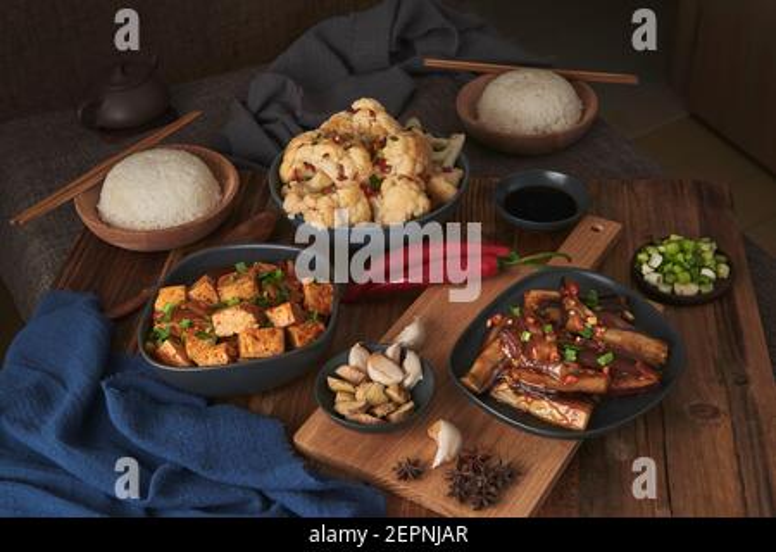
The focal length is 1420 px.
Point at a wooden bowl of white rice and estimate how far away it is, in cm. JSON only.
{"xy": [161, 199], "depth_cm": 129.8}
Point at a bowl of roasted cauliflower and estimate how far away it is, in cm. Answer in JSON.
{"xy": [368, 173], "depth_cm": 124.1}
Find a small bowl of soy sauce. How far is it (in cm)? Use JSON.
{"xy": [542, 200], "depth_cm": 131.5}
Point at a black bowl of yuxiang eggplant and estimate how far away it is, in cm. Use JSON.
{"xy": [568, 356], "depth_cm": 109.8}
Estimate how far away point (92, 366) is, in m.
1.159
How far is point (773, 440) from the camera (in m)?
1.087
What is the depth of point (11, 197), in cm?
153.3
